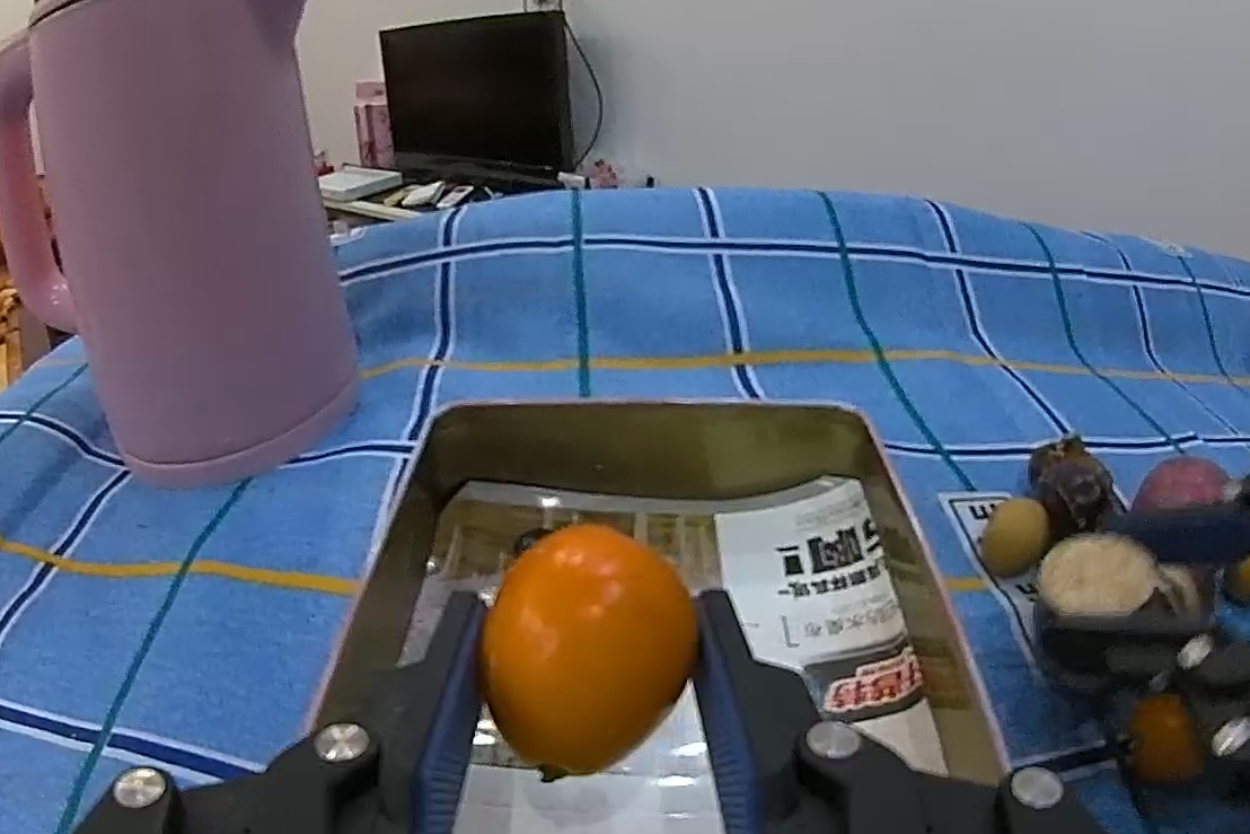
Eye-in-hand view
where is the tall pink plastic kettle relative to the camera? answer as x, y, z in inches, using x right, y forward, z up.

[-6.3, 7.6, 5.3]

